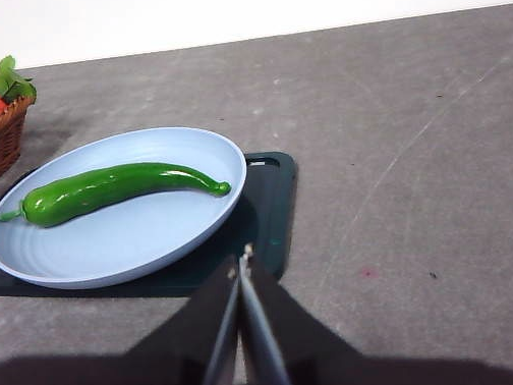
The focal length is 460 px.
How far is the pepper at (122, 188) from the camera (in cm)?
35.7
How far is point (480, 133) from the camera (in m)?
0.390
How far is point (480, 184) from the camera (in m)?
0.334
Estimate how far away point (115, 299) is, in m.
0.302
